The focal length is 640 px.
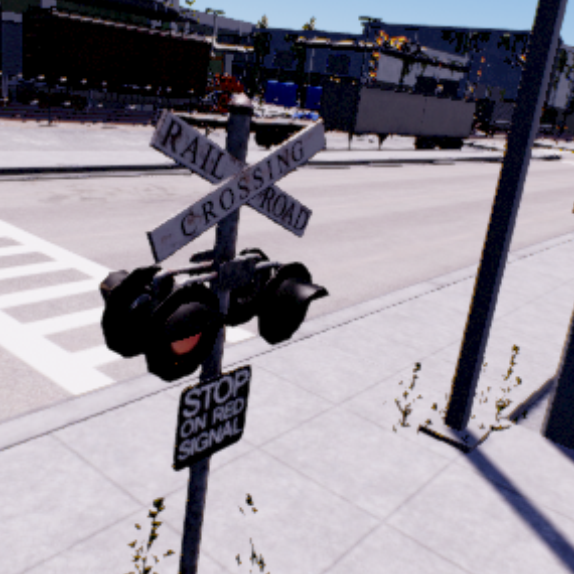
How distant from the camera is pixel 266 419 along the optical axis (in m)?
6.15

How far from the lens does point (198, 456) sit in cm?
309

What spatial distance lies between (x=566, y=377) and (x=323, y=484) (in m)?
2.73

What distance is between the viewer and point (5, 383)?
21.6ft

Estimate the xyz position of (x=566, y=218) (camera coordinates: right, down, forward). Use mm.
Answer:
(9705, -2441, 22926)

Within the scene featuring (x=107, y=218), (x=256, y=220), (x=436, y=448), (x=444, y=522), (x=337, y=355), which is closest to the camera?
(x=444, y=522)

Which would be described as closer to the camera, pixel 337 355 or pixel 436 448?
pixel 436 448

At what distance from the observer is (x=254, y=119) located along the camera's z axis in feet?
101

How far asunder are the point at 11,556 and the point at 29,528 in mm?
271

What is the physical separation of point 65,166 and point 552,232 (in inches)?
571

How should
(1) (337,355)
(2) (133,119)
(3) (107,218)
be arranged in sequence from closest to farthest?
(1) (337,355) < (3) (107,218) < (2) (133,119)

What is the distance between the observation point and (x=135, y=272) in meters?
2.68

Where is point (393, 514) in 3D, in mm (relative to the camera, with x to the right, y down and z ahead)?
(805, 1732, 5085)

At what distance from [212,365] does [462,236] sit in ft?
50.0

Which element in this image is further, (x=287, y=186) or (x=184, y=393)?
(x=287, y=186)

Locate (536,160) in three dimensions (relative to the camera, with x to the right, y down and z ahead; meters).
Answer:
(18.66, -9.64, 49.08)

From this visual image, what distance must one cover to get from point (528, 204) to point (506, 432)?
2033cm

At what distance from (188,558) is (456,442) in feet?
11.5

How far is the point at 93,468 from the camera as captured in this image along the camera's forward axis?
5.04 meters

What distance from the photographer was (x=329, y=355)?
7818 mm

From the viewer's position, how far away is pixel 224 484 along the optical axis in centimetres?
511

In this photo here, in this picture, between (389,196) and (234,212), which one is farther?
(389,196)

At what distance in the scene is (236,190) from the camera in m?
2.68
